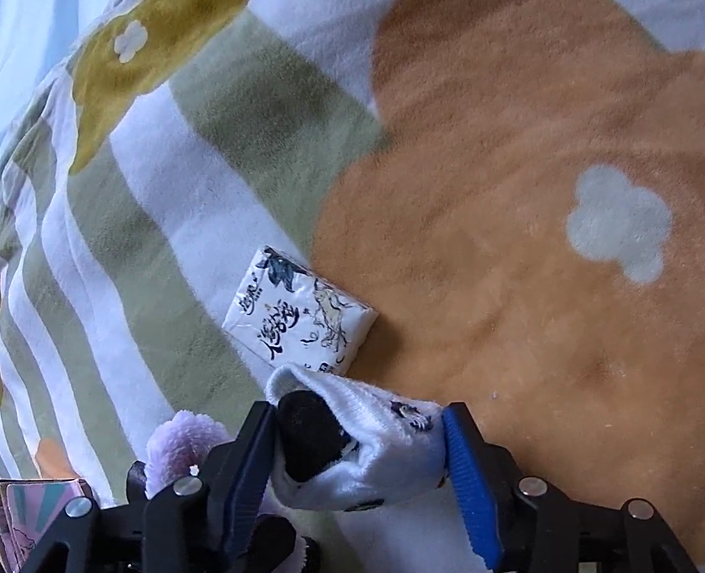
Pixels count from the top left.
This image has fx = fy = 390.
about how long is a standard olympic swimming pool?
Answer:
50 meters
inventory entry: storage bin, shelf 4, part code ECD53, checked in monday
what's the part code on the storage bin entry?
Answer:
ECD53
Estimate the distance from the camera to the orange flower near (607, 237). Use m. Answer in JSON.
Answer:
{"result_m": 0.116}
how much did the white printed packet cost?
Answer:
can't tell from the photo
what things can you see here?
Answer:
a bundled white and black fabric item, a white printed packet, a fluffy purple thing, a patterned blanket, part of a pink box
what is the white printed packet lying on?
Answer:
the patterned blanket
